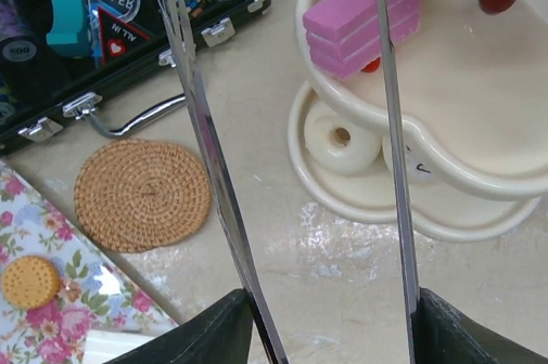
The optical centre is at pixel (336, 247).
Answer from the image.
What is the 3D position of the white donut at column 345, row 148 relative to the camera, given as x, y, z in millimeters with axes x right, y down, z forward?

[8, -85, 368]

